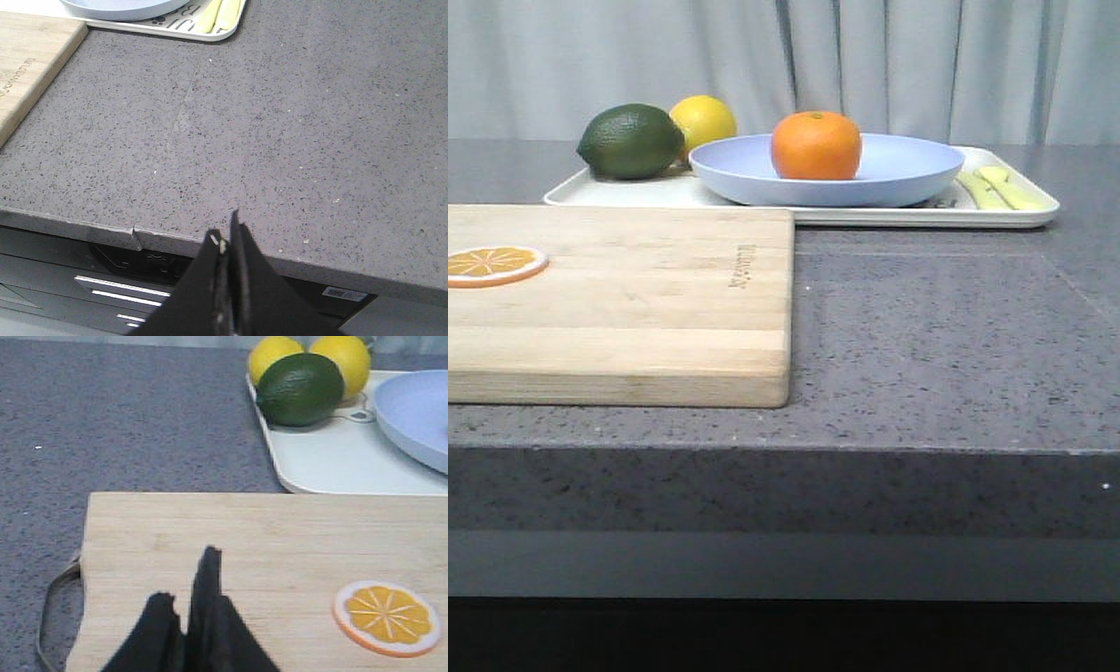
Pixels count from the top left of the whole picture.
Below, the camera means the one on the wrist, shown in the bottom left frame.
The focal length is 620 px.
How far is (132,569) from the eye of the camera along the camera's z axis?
1.211 ft

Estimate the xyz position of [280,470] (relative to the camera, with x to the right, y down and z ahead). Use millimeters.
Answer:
(45, -27, 495)

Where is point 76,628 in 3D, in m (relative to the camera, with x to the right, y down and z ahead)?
(-0.082, 0.069, 0.347)

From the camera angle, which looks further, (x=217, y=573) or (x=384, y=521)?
(x=384, y=521)

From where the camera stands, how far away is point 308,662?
0.320 meters

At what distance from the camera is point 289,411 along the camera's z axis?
564mm

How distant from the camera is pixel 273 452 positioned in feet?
1.709

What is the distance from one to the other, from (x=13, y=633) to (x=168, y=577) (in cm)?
9.2

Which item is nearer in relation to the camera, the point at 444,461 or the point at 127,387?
the point at 444,461

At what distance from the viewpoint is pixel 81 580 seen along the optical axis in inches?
14.37

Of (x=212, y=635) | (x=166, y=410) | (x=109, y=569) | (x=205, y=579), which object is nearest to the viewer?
(x=212, y=635)

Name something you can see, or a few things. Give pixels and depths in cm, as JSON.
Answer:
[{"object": "tray", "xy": [323, 463], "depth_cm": 53.5}, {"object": "plate", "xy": [424, 424], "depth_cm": 61.7}, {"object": "wooden cutting board", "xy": [297, 550], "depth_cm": 40.2}]

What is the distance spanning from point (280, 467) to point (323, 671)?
0.706 ft

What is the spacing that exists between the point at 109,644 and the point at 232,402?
0.370 m

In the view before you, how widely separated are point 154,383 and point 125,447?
0.497 feet

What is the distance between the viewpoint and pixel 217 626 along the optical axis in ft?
0.340

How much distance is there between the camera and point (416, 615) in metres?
0.354

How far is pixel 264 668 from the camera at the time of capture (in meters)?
0.092
